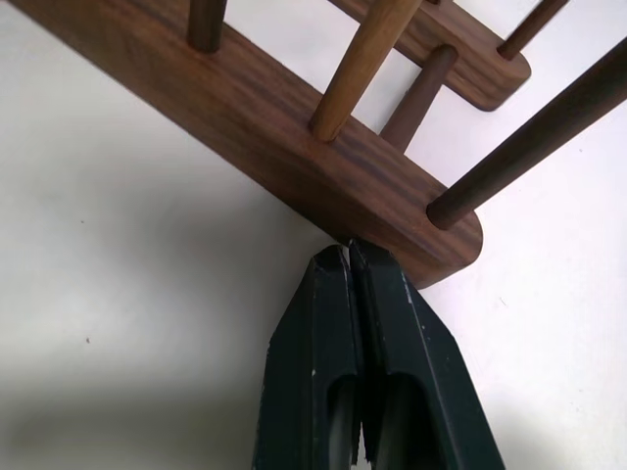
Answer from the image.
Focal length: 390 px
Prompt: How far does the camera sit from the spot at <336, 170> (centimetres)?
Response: Close to 9.2 cm.

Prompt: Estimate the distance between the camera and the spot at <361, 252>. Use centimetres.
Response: Depth: 8.9 cm.

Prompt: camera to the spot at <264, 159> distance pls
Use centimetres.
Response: It's roughly 9.9 cm from the lens.

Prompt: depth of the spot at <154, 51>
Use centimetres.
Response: The depth is 9.2 cm.

